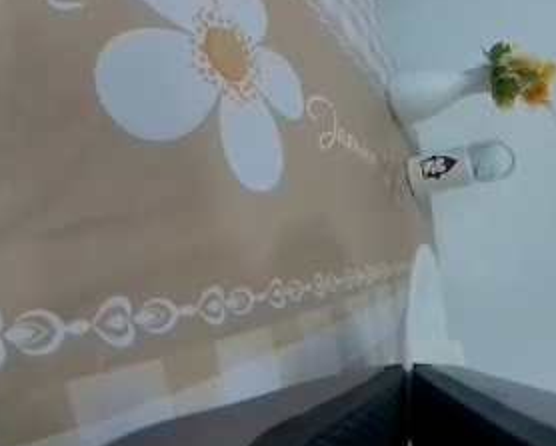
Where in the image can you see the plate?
(427,303)

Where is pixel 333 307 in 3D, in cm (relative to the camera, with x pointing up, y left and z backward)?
(-7.1, -4.3, -25.0)

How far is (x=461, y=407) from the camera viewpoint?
66mm

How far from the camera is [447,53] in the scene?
0.707 meters

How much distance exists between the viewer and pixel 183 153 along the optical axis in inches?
6.40

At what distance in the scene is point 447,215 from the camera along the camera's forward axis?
672mm

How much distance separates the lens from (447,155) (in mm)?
493

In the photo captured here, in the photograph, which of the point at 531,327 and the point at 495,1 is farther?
the point at 495,1

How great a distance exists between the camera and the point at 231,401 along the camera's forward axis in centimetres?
15.4

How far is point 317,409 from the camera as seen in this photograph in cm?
7.8

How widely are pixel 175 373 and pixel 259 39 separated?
22.8cm

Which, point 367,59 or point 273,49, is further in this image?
point 367,59

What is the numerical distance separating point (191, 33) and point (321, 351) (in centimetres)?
23.0

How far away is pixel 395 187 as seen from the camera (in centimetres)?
46.0

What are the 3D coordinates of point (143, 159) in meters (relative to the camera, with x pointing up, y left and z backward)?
(0.028, 0.063, -0.144)

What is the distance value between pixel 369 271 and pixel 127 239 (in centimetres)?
25.3

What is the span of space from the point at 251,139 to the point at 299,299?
0.114 metres

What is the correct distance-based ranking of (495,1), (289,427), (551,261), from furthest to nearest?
(495,1) > (551,261) > (289,427)
